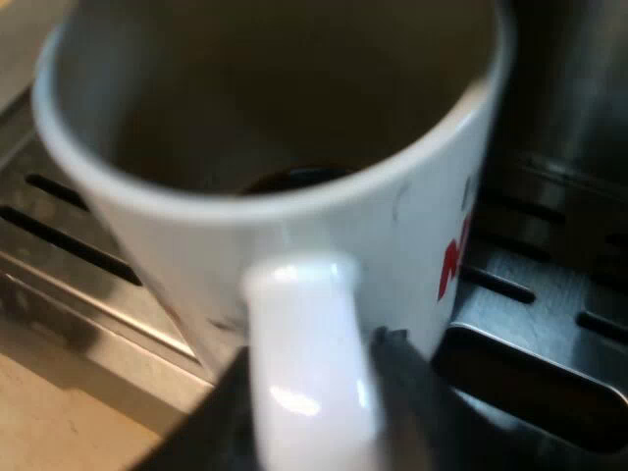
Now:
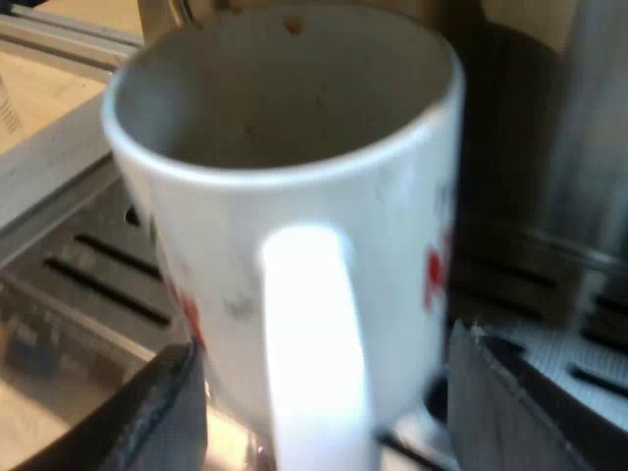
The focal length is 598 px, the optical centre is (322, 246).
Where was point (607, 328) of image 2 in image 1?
[619, 269]
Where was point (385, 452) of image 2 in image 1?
hidden
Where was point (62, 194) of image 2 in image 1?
[5, 124]
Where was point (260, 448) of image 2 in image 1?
hidden
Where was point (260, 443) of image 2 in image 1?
hidden
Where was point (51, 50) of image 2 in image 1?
out of view
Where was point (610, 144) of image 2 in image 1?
out of view
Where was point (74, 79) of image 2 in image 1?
out of view
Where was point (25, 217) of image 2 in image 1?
out of view
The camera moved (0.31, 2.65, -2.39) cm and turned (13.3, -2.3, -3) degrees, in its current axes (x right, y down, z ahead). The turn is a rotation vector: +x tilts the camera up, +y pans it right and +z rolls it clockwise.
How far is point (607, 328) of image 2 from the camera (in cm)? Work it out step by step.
Match in image 1: (619, 269)
Lens distortion: small
With the camera's turn undone = (619, 269) rotated by (-13.3, 2.3, 3) degrees = (657, 431)
Disparity in y = 431 - 328 = 103 px
Pixels from centre = 431 - 246 = 185 px
Depth = (focal length × move down - pixels from centre × move ahead) / disparity = (598 × 2.65 - 185 × (-2.39)) / 103 = (1584.7 - (-442.15)) / 103 = 2026.85 / 103 = 19.7 cm
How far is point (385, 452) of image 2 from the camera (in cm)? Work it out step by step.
Match in image 1: hidden, so can't triangulate
Depth ≈ 17.3 cm
